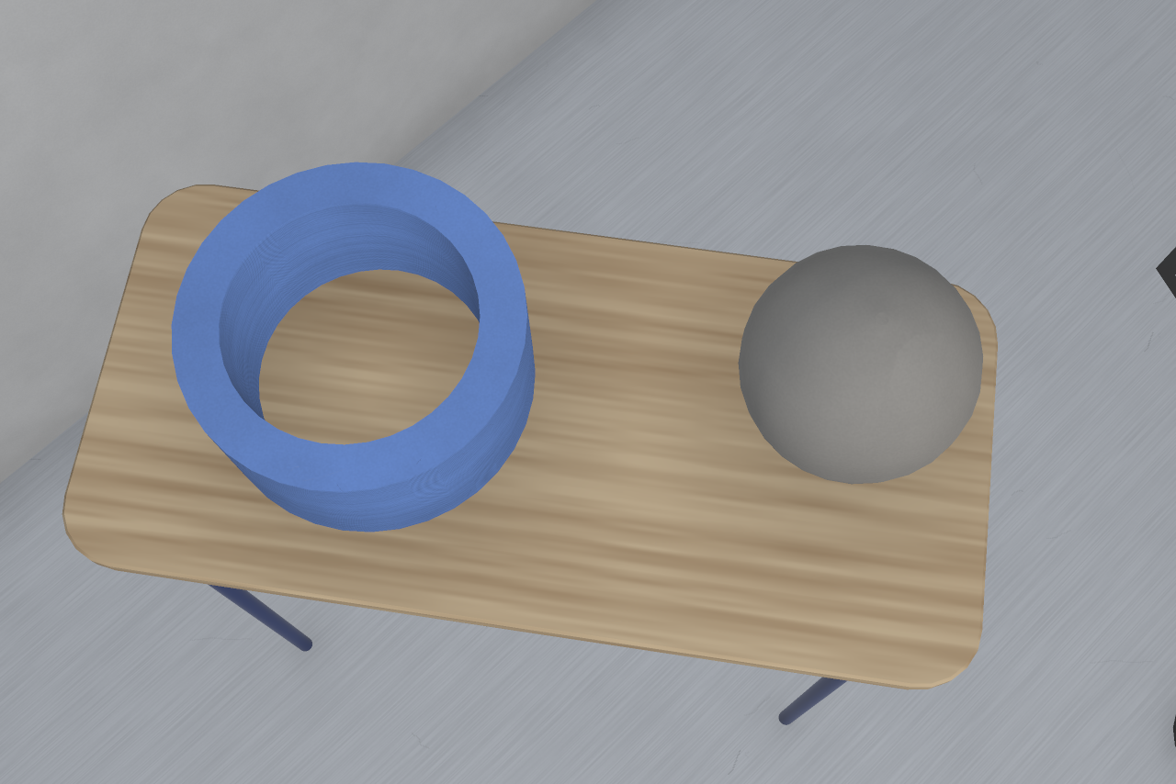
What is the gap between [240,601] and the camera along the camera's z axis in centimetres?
52.1

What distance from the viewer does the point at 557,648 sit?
2.098ft

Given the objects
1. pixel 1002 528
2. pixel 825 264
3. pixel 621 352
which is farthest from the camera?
pixel 1002 528

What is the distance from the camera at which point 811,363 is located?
36.7cm

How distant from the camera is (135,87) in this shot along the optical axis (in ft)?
1.74

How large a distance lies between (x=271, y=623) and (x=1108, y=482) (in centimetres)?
40.7

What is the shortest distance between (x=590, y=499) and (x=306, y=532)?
0.09 metres

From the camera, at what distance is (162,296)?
0.45m

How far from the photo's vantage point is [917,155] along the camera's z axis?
0.72m

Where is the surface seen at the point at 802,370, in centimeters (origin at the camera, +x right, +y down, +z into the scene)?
(5.9, -0.6, 36.8)

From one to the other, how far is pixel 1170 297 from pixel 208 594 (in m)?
0.51

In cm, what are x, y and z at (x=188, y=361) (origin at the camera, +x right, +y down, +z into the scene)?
(-11.5, -0.9, 38.5)

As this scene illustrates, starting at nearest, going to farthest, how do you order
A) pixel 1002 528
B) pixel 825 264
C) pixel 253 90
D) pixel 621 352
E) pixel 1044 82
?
pixel 825 264 → pixel 621 352 → pixel 253 90 → pixel 1002 528 → pixel 1044 82

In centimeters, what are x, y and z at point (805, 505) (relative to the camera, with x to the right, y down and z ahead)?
(6.8, 3.5, 41.9)

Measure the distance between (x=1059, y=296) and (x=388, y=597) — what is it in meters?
0.43

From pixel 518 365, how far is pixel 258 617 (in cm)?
22.8

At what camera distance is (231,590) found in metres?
0.50

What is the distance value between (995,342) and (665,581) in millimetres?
134

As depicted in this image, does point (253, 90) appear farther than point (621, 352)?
Yes

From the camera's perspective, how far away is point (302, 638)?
621 millimetres

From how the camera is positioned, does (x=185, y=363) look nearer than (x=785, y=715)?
Yes

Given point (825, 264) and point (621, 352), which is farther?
point (621, 352)

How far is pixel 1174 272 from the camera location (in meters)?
0.60
